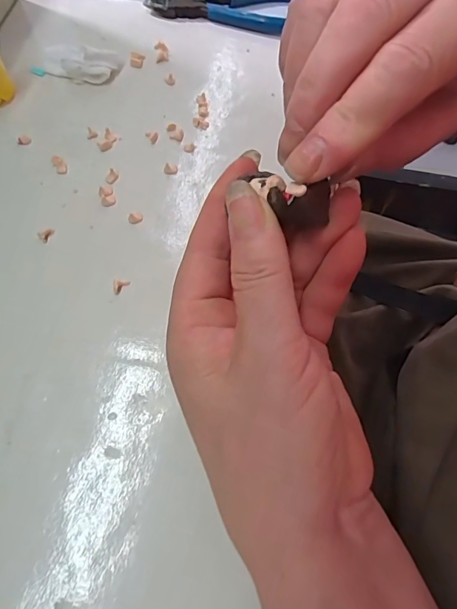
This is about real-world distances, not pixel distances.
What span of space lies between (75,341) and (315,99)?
15.2 cm

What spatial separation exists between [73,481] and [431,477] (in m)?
0.197

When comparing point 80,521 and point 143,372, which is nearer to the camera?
point 80,521

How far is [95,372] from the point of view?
0.208 m

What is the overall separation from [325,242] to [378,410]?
0.682ft

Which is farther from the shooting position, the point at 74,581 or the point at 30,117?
the point at 30,117

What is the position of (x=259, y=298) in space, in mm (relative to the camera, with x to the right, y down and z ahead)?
(10, -2, 147)

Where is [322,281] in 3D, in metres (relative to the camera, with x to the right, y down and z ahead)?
(0.037, -0.010, 0.176)

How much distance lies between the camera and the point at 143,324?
0.218m

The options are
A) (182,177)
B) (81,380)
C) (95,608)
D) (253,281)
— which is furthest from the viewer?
(182,177)

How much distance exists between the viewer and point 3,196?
9.57 inches

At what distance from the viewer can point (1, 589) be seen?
0.173 m

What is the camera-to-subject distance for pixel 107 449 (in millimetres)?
195

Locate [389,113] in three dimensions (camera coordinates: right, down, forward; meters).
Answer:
(0.050, -0.059, 0.132)

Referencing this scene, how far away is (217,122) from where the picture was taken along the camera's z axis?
273mm

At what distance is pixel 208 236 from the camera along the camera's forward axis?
177mm

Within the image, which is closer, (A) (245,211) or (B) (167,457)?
(A) (245,211)

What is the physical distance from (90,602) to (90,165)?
21.3 centimetres

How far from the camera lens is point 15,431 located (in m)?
0.197

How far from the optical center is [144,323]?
218 millimetres

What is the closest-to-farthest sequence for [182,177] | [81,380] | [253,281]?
1. [253,281]
2. [81,380]
3. [182,177]

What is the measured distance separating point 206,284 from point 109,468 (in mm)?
90

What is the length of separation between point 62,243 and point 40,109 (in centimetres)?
10.1
